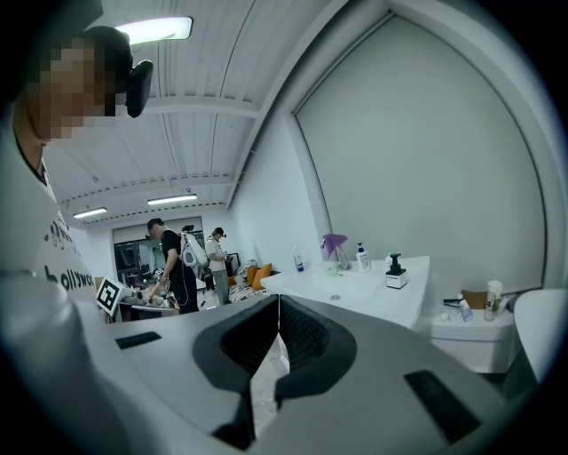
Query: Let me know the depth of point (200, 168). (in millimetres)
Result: Around 2320 mm
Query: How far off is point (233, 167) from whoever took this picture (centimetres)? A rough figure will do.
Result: Around 263 cm
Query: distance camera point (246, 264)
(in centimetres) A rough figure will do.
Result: Around 272 cm
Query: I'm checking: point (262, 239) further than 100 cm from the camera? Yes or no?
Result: Yes
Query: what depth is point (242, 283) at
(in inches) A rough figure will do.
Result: Around 102 in
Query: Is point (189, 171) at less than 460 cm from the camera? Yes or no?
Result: Yes
